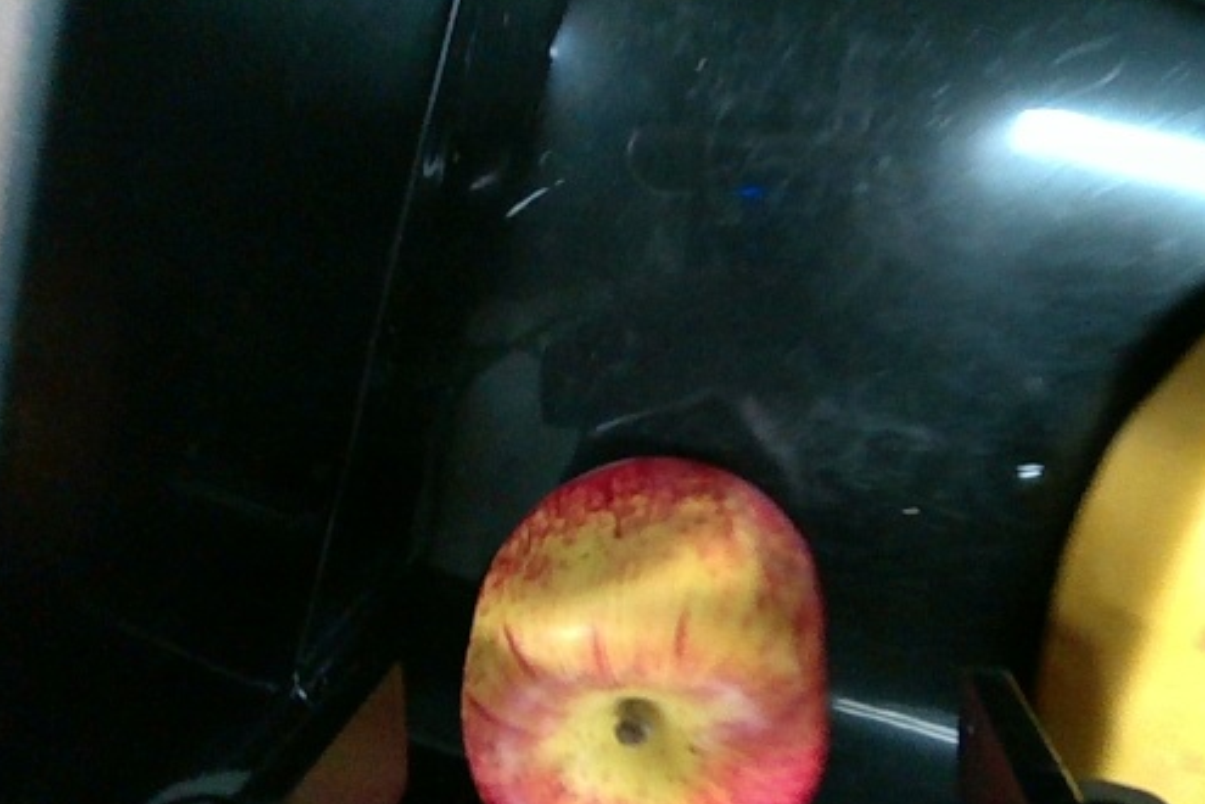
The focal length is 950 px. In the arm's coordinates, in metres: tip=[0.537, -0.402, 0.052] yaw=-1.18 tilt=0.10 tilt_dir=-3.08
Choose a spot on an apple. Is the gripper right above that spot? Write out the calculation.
Apple: at (646, 710)
Where the gripper would land: (681, 720)
Offset right in the image: about -0.005 m
Offset up in the image: about 0.007 m
Image right, in the arm's axes = (cos(yaw), sin(yaw)) = (cos(-1.18), sin(-1.18)) = (0.381, -0.925)
Image up, in the arm's axes = (-sin(yaw), cos(yaw)) = (0.925, 0.381)
Move = offset right * image right + offset up * image up = -0.005 * (0.381, -0.925) + 0.007 * (0.925, 0.381) = (0.005, 0.007) m
New position = tip + move = (0.537, -0.402) + (0.005, 0.007) = (0.542, -0.395) m
Length of the move = sqrt(0.005^2 + 0.007^2) = 0.009 m
Lined up (within 0.02 m)? 0.009 < 0.02, so yes
